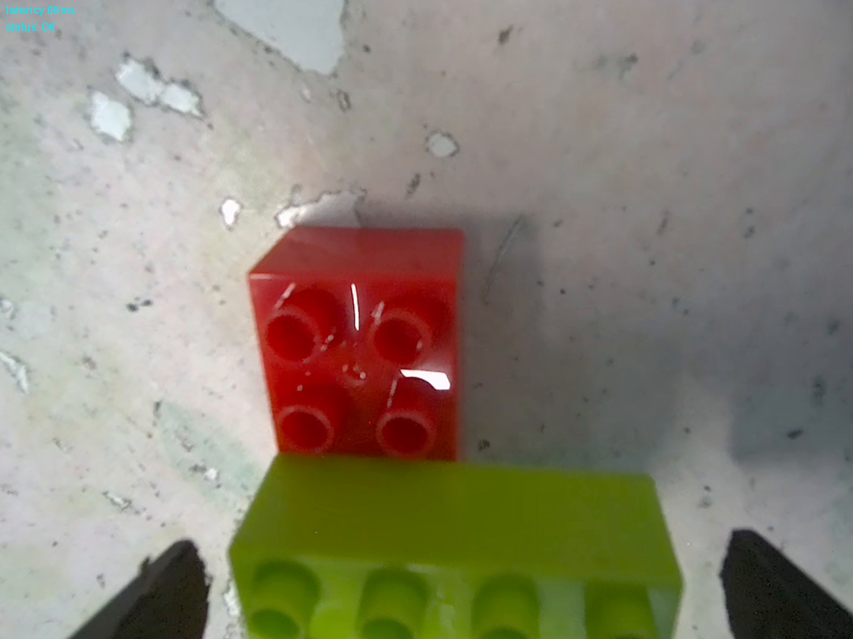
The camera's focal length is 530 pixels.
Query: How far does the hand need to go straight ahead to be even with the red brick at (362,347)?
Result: 6 millimeters
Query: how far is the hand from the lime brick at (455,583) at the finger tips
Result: 18 millimeters
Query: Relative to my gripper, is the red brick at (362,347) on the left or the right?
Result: left
